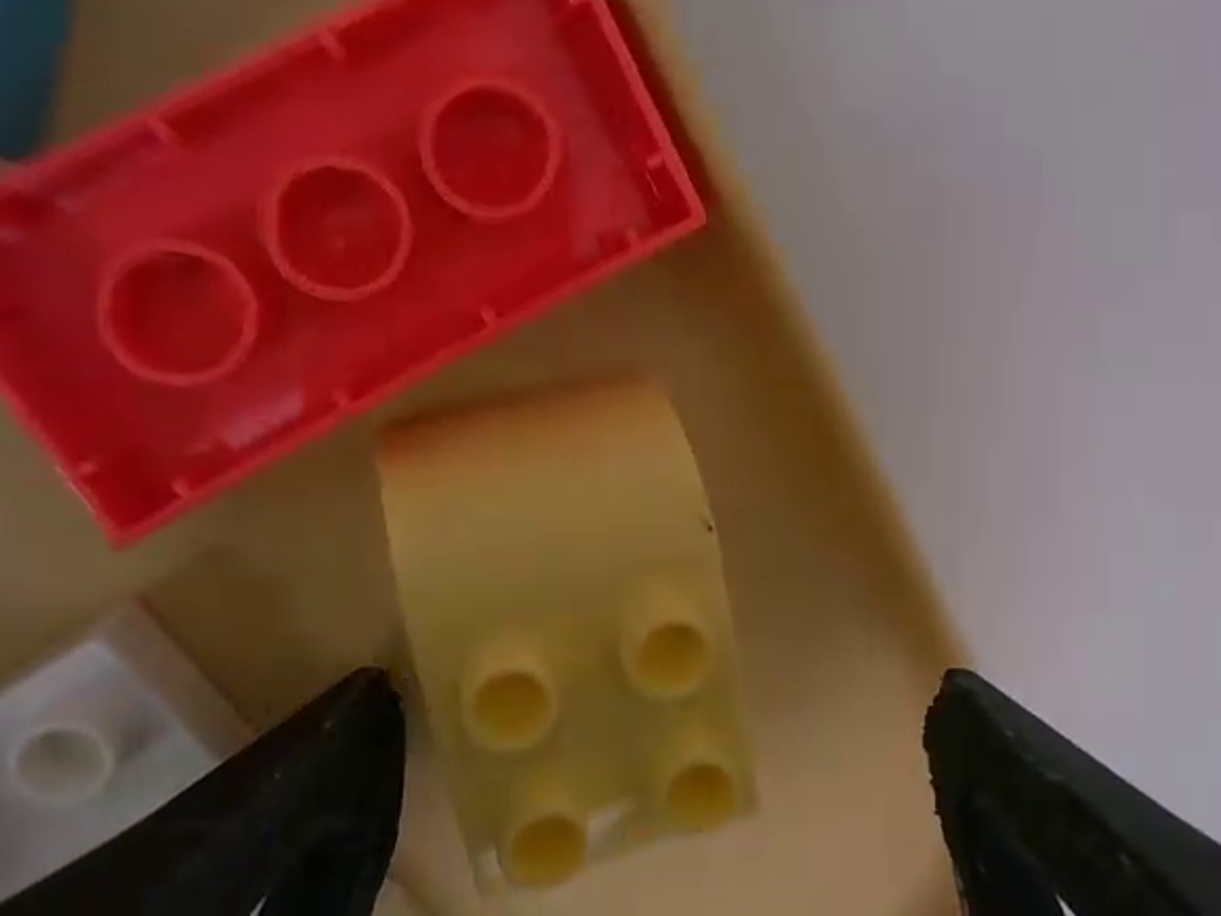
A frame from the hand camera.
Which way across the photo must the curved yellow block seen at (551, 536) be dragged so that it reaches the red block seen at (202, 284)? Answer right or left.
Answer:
left
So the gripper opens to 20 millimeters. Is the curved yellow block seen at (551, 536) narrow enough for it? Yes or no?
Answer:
No.
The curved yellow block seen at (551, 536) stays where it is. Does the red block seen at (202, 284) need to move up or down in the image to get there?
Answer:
down
